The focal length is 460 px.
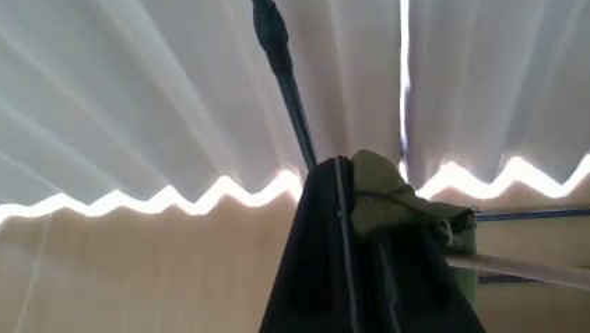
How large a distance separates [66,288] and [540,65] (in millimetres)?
1324

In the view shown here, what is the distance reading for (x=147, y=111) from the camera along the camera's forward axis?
1.033m

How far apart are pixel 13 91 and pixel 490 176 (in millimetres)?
1096

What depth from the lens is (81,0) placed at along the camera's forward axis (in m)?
0.770

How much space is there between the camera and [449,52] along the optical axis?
2.648 feet

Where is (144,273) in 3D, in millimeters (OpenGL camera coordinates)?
(-423, -301, -1308)

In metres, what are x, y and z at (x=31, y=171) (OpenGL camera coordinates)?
(-0.713, -0.014, -1.283)

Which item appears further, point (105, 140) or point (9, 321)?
point (9, 321)

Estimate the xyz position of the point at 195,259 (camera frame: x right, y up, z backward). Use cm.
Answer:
(-27.9, -25.9, -129.6)

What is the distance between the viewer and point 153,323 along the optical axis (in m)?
1.233

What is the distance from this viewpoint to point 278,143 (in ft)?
3.664

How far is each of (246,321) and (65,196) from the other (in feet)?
2.347

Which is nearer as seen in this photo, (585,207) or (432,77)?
(432,77)

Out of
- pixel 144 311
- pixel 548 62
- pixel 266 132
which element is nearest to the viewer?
pixel 548 62

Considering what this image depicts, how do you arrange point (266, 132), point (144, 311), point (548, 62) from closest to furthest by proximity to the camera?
1. point (548, 62)
2. point (266, 132)
3. point (144, 311)

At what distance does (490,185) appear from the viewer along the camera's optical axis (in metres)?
1.193

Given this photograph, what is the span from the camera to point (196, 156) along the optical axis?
48.00 inches

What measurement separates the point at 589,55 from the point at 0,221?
5.379ft

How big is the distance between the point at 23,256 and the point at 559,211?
1525mm

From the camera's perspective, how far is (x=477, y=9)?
0.741m

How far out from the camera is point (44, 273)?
4.511ft

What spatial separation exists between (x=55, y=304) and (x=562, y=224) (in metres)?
1.390

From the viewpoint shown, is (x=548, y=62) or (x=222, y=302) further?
(x=222, y=302)
